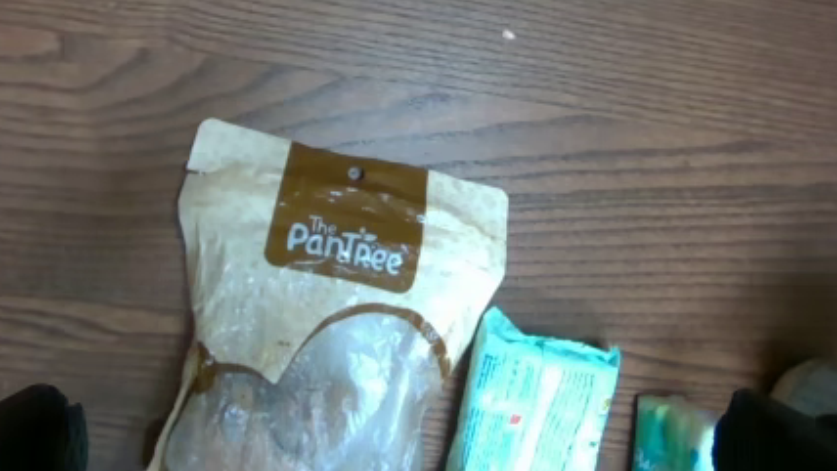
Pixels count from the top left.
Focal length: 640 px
Is the fingertip distance to the teal packet at pixel (540, 387) shorter than 5 inches?
No.
Would a 10 inches advance of the TCP along its approach vector fall short of the PanTree snack pouch at pixel (349, 247)?
No.
aim check on the PanTree snack pouch at pixel (349, 247), tolerance 1.4 inches
No.
